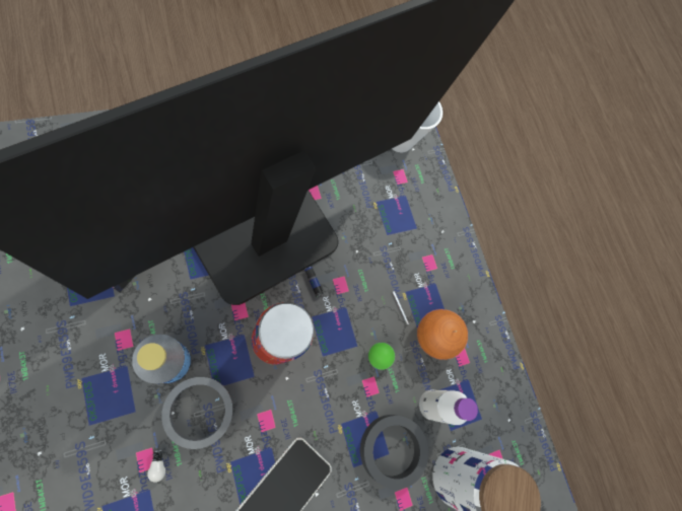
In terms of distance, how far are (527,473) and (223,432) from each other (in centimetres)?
41.5

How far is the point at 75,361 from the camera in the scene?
24.51 inches

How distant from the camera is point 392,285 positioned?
77.0cm

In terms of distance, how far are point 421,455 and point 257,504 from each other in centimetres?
25.4

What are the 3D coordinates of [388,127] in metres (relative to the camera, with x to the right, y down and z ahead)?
(0.062, -0.170, 0.582)

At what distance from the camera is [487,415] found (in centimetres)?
74.7

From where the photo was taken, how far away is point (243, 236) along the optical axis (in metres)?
0.720

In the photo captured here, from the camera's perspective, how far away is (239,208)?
0.539m

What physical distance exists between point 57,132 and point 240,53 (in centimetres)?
156.8

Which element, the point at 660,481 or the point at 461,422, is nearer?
the point at 461,422

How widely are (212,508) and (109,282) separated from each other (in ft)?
1.157

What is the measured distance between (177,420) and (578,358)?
4.951 feet

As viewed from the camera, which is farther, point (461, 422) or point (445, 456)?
point (445, 456)

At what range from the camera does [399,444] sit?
700 millimetres

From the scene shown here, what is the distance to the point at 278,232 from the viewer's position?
0.647 metres

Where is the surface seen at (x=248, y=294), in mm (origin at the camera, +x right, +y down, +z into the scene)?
(-149, 62, 696)

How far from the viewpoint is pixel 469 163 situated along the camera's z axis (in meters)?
1.760

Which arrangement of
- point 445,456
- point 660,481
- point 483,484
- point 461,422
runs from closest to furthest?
1. point 483,484
2. point 461,422
3. point 445,456
4. point 660,481

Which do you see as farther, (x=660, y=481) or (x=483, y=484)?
(x=660, y=481)

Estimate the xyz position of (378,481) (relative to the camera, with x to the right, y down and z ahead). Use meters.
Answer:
(0.054, 0.336, 0.654)

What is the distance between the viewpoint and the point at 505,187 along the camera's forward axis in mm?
1771

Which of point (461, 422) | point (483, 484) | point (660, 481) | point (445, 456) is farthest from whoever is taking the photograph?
point (660, 481)

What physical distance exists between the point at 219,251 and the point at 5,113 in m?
1.204
